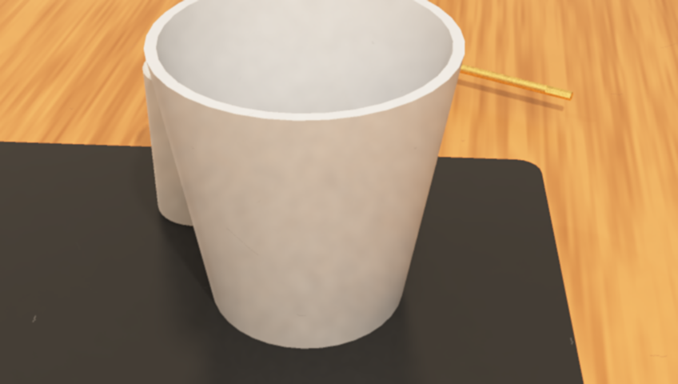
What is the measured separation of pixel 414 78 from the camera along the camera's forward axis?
294mm

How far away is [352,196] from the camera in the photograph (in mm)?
253

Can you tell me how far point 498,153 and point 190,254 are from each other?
12.2 cm

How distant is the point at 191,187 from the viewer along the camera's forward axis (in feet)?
0.882

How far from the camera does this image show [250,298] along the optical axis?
28.2cm

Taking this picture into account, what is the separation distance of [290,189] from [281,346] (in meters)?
0.062

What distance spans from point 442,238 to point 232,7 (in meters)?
0.101

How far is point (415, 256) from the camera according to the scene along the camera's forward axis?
0.326m

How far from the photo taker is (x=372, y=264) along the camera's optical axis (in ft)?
0.903

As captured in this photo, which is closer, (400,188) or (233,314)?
(400,188)

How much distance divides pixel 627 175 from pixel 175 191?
0.522ft

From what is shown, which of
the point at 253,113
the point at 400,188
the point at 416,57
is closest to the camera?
the point at 253,113

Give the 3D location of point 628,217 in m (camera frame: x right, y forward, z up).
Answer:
(0.097, 0.345, -0.008)

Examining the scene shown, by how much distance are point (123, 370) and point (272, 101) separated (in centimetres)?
9.1

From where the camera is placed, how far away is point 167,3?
482 mm

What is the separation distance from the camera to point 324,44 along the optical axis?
30.8cm

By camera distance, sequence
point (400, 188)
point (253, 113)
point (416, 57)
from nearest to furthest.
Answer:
1. point (253, 113)
2. point (400, 188)
3. point (416, 57)

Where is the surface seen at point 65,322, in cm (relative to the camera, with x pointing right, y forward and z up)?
(-8.0, 29.9, -3.8)

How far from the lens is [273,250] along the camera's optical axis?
26.5 centimetres

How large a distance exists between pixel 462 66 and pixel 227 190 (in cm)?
17.6

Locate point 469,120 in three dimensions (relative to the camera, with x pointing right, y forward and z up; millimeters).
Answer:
(50, 396, 28)

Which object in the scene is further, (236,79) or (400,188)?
(236,79)

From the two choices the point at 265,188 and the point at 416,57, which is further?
the point at 416,57
